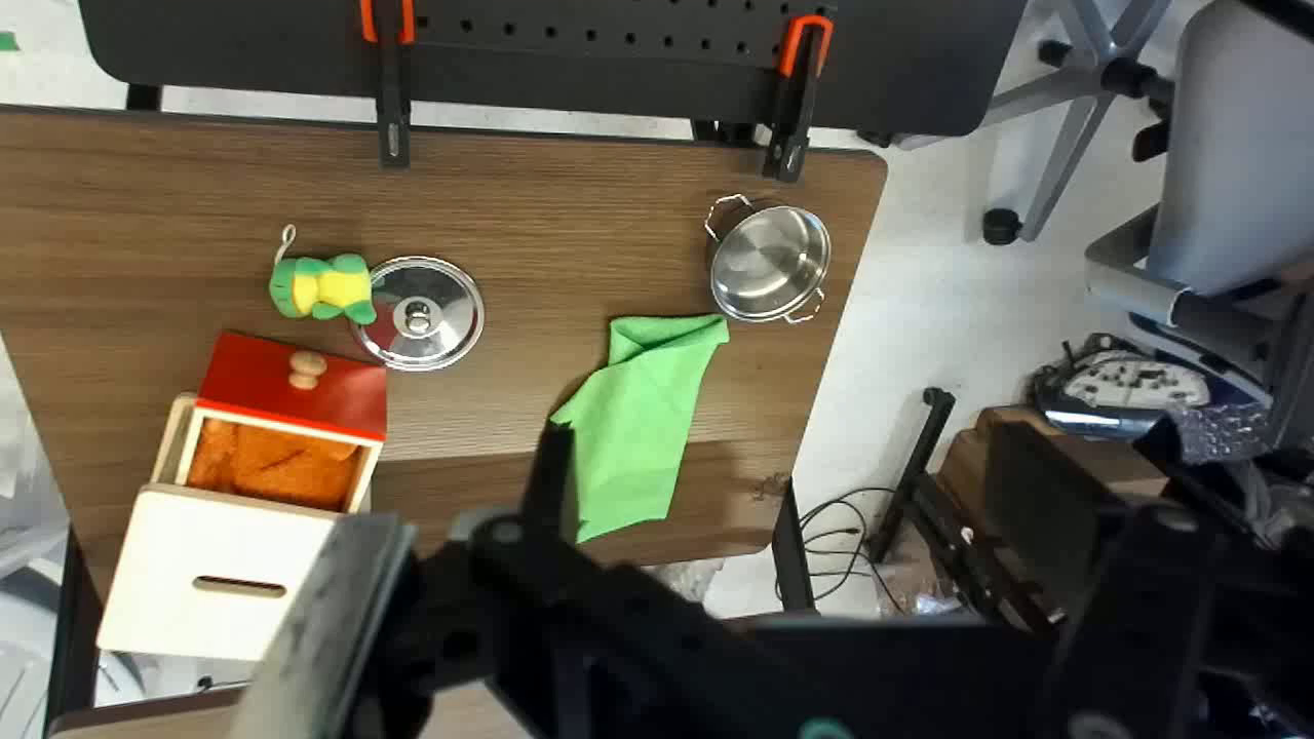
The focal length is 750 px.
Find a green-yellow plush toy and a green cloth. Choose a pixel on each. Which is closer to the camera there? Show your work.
Green-yellow plush toy: at (325, 287), depth ≈ 49.5 cm
Green cloth: at (643, 430), depth ≈ 62.6 cm
Depths: 49.5 < 62.6
Closer to the camera: green-yellow plush toy
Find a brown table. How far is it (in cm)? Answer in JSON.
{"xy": [555, 185], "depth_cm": 52.5}
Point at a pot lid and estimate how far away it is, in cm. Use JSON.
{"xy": [425, 339], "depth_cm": 56.2}
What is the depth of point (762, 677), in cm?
7.5
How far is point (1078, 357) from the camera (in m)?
1.640
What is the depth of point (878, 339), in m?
1.492
